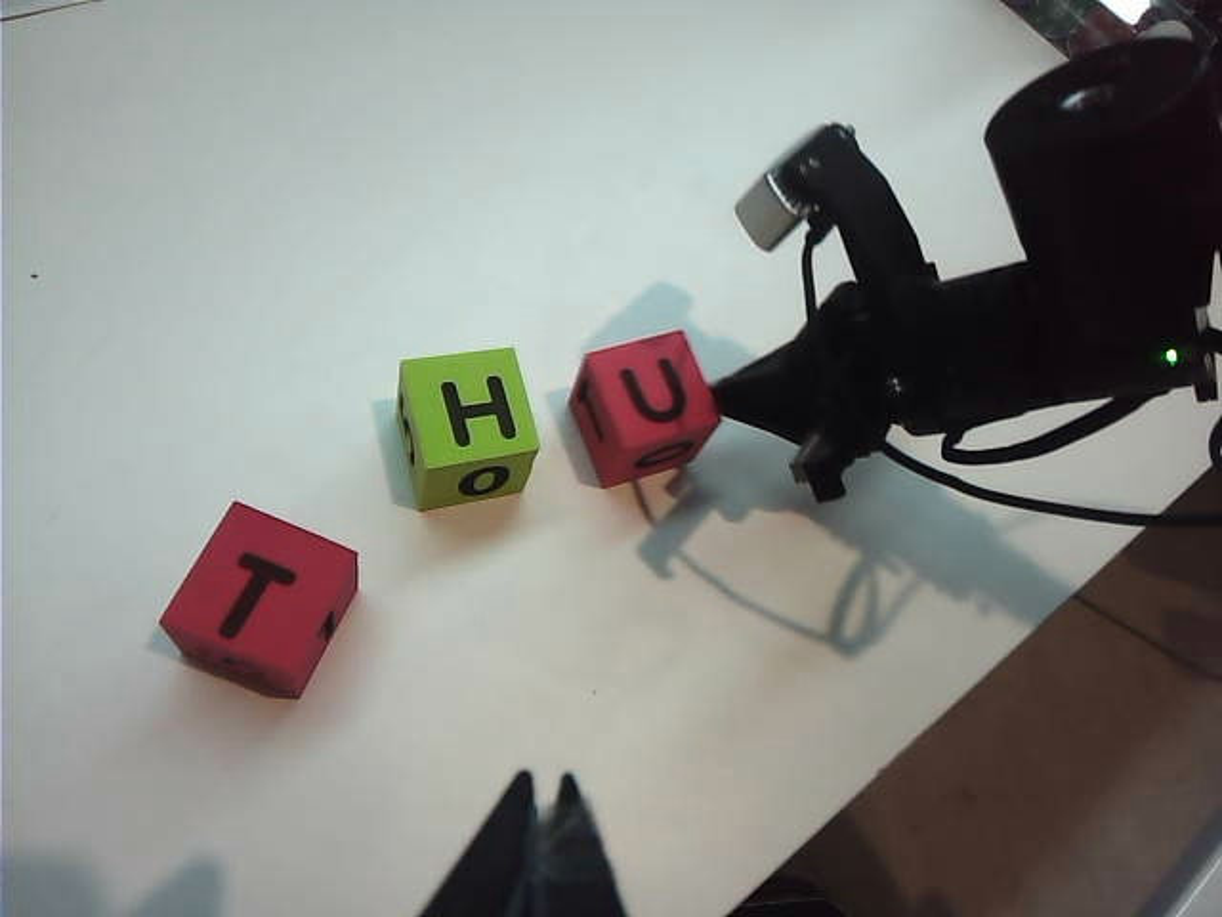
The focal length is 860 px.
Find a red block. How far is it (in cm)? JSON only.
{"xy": [256, 610], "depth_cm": 31.4}
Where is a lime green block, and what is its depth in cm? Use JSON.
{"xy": [464, 409], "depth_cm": 36.8}
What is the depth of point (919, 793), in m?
1.193
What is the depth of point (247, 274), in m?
0.422
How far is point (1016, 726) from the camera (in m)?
1.275
